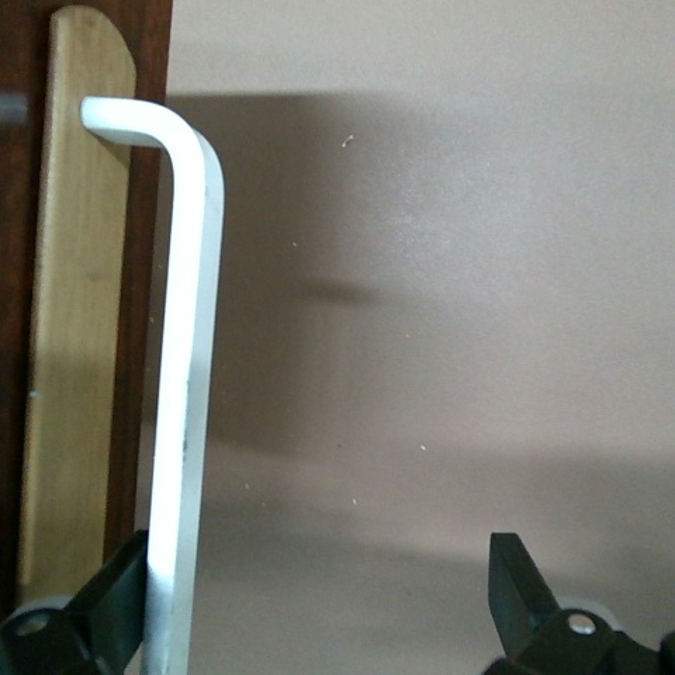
Operator: Tell me which way, left or right, the TCP should go for the white bar handle at <123, 120>.
(a) left
(b) right
Robot: a
Operator: I want to point straight at the white bar handle at <123, 120>. In my camera view, up or down?
(a) up
(b) down
Robot: a
Operator: So how far away from us is the white bar handle at <123, 120> in this picture?
(a) 22 centimetres
(b) 8 centimetres
(c) 13 centimetres
Robot: c
